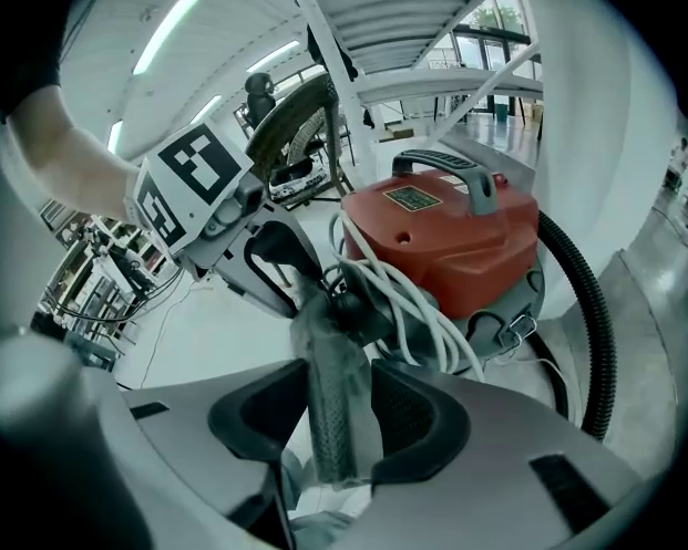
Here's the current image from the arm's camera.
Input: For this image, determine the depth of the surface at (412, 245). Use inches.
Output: 4.6 inches
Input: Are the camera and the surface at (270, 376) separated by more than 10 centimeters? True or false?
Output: false
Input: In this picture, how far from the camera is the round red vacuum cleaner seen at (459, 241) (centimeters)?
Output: 11.0 centimeters
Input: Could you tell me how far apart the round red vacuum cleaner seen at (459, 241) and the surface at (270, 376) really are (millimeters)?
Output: 149 millimeters
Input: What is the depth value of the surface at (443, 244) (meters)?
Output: 0.113 meters
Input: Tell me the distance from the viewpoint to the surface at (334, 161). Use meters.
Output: 0.466 meters
